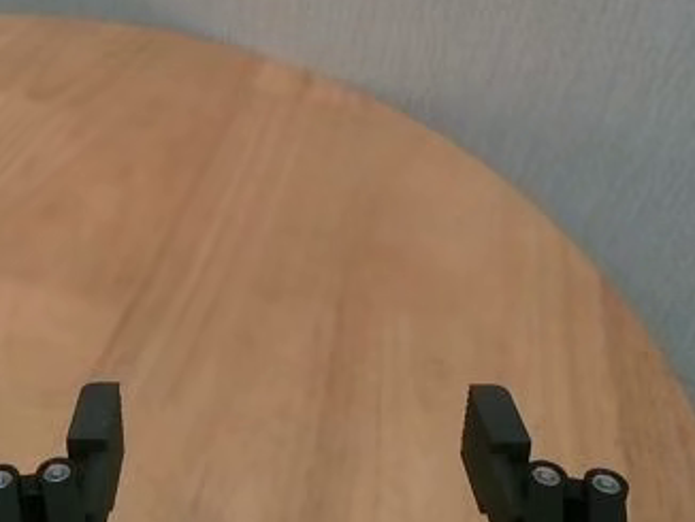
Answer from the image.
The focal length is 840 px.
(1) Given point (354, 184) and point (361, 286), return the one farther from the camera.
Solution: point (354, 184)
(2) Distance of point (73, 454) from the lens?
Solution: 5.8 inches
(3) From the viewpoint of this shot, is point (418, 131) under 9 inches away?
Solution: no
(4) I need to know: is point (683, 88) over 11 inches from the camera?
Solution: yes
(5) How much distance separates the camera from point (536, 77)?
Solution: 18.3 inches
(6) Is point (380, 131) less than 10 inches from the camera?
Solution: no
